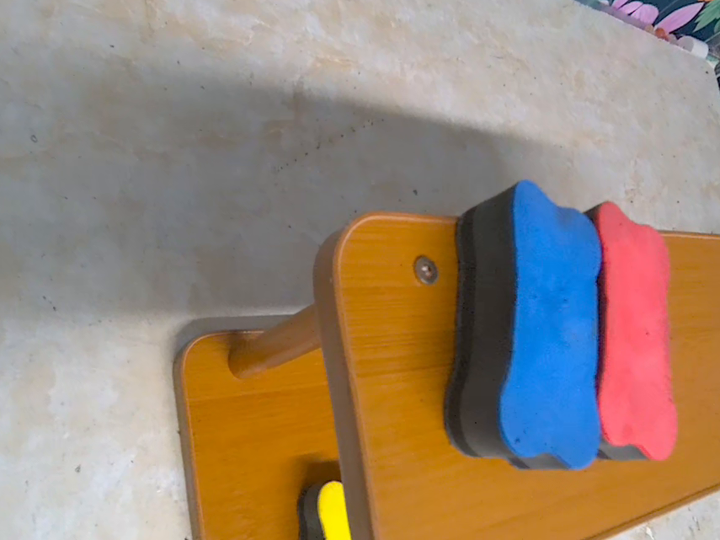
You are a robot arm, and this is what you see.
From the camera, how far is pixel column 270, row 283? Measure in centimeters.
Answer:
29.9 centimeters
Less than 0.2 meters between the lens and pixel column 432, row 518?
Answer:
Yes
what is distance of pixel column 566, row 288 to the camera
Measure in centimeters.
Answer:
15.9 centimeters
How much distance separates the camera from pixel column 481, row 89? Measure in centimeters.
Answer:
45.3 centimeters
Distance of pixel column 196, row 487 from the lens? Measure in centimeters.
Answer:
23.7 centimeters
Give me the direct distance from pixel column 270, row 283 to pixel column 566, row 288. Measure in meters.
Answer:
0.175 meters
